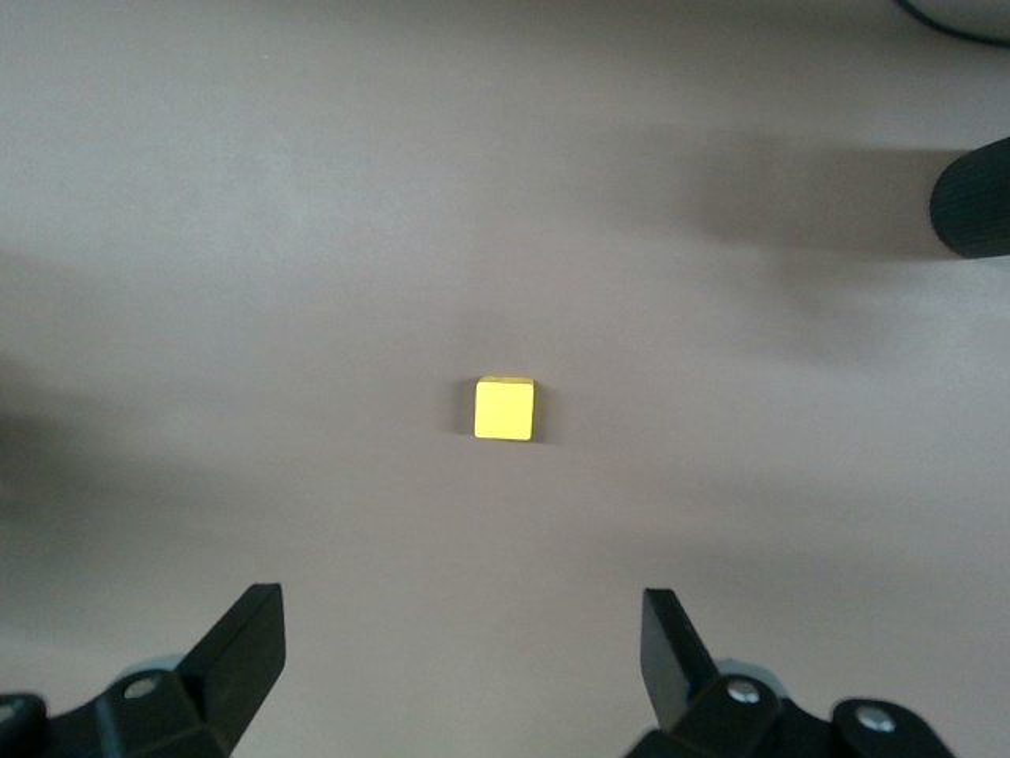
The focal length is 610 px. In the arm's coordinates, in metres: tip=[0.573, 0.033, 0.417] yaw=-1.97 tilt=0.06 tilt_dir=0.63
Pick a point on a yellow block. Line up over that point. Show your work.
Yellow block: at (502, 409)
Spot straight below the gripper: (514, 413)
Offset right in the image: about -0.010 m
Offset up in the image: about 0.004 m
Image right, in the arm's axes = (cos(yaw), sin(yaw)) = (cos(-1.97), sin(-1.97)) = (-0.389, -0.921)
Image up, in the arm's axes = (-sin(yaw), cos(yaw)) = (0.921, -0.389)
Move = offset right * image right + offset up * image up = -0.010 * (-0.389, -0.921) + 0.004 * (0.921, -0.389) = (0.008, 0.008) m
Target = tip + move = (0.573, 0.033) + (0.008, 0.008) = (0.581, 0.041) m
Length of the move = sqrt(0.008^2 + 0.008^2) = 0.011 m
Already lined up (within 0.02 m)? 0.011 < 0.02, so yes
